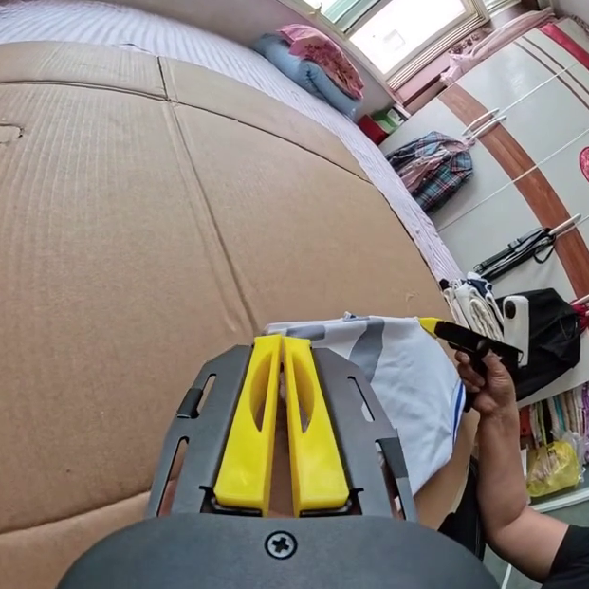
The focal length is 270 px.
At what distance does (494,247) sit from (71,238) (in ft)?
10.698

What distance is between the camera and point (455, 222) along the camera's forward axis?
2.690 meters

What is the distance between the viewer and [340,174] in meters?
0.920

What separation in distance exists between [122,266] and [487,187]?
3393mm

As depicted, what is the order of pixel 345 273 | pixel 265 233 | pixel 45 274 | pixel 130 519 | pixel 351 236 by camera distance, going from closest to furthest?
pixel 130 519 < pixel 45 274 < pixel 265 233 < pixel 345 273 < pixel 351 236

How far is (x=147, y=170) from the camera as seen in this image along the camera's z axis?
35.8 centimetres

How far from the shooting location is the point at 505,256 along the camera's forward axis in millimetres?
2295

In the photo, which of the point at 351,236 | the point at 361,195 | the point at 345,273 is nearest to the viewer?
the point at 345,273

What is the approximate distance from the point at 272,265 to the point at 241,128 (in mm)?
468

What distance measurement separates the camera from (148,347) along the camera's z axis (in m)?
0.237

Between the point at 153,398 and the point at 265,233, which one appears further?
the point at 265,233

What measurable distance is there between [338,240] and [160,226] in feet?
1.311

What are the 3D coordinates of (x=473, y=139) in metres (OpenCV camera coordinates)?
(2.078, -1.872, 2.471)

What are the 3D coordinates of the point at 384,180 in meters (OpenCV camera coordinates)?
(0.574, -0.737, 1.600)

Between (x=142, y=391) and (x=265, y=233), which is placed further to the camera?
(x=265, y=233)

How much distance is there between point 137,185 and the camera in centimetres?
33.1

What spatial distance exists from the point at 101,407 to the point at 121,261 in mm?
162

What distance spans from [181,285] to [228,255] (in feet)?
0.305

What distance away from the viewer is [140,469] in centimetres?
17.1

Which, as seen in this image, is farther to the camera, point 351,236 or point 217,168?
point 351,236

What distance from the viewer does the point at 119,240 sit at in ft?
0.895

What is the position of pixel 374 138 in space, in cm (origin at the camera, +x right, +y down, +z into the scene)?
(109.6, -214.7, 329.5)

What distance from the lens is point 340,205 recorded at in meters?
0.752
